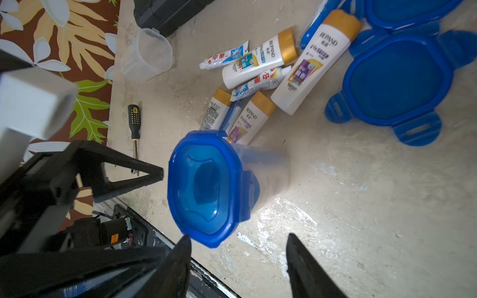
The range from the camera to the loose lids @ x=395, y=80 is seventeen centimetres.
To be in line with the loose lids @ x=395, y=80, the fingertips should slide sixteen centimetres to the right.
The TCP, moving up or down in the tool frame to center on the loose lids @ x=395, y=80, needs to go seven centimetres up.
